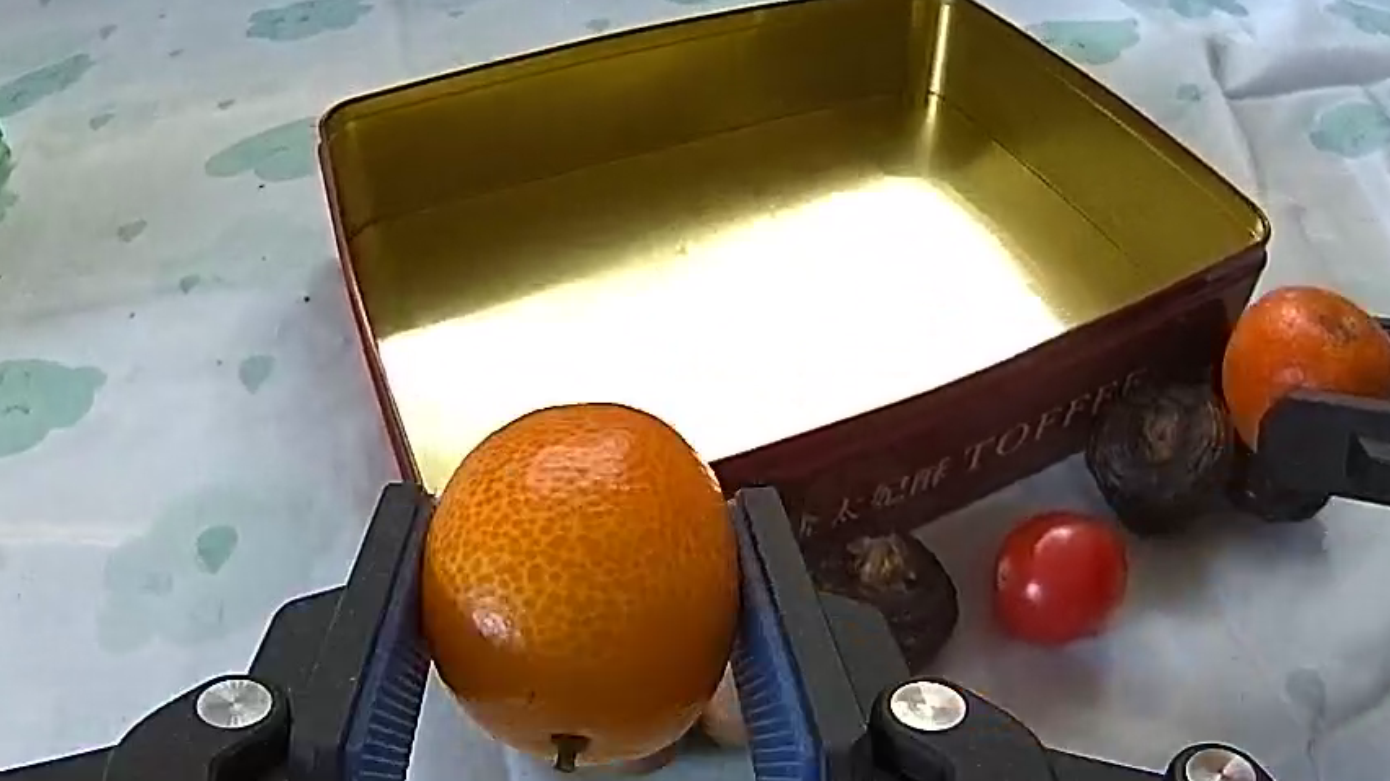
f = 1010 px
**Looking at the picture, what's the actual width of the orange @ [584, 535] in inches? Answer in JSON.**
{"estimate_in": 1.3}

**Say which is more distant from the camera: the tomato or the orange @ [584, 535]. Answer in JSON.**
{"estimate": "tomato"}

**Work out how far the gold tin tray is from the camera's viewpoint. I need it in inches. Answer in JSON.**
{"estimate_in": 12.5}

